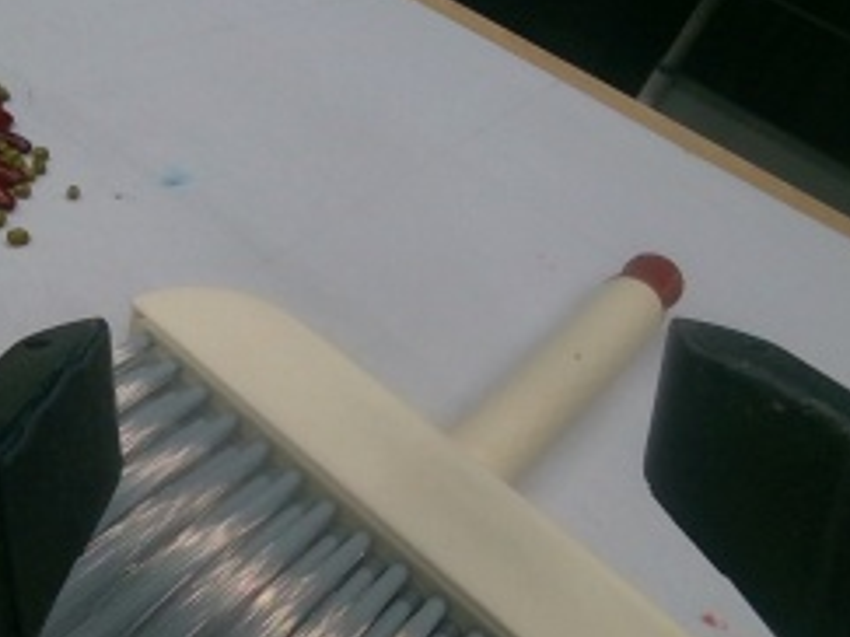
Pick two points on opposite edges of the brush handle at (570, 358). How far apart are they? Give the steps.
True size: about 2.0 cm
Edges: (550, 339), (600, 388)
Size in the image = sqrt((600 - 550)^2 + (388 - 339)^2) = 70 px
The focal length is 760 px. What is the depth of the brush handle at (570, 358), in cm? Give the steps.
Depth = focal length * true size / size in the image = 760 * 2.0 / 70 = 21.7 cm
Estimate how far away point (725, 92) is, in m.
1.470
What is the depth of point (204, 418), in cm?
17.2
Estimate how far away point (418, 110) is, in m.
0.346
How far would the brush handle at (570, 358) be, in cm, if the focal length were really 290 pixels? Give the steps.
Depth = focal length * true size / size in the image = 290 * 2.0 / 70 = 8.3 cm
